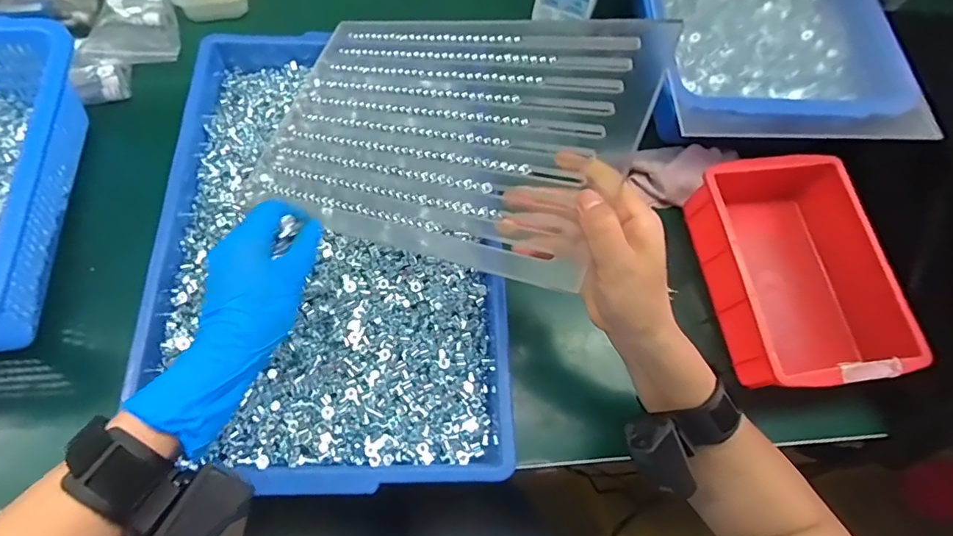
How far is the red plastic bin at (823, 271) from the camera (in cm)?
45.9
